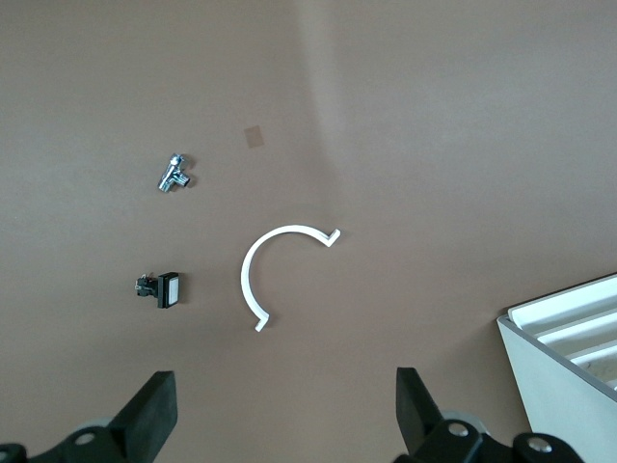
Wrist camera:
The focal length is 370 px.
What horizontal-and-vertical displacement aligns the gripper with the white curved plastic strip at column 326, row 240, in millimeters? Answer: right: 32 and up: 19
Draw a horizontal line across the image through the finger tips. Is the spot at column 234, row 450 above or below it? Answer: below
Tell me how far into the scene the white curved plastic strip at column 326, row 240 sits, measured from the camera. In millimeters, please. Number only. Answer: 566
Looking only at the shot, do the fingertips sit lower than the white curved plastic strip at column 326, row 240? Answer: yes
